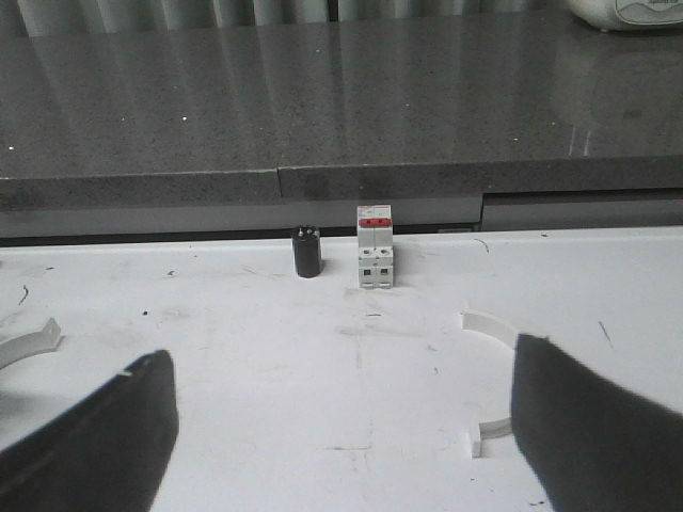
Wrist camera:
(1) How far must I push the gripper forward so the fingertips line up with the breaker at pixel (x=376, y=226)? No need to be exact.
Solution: Roughly 39 centimeters
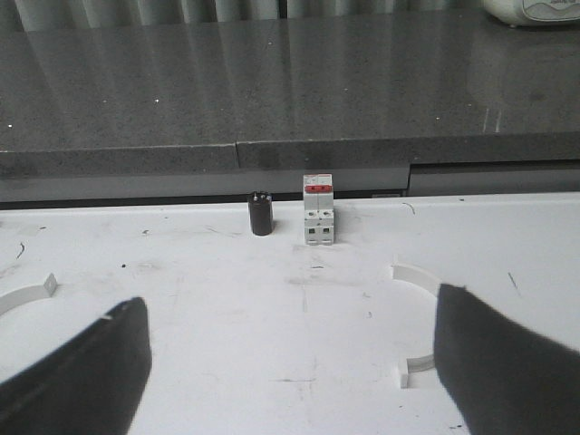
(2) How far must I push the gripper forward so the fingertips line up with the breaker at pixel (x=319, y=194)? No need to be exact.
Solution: Roughly 39 centimeters
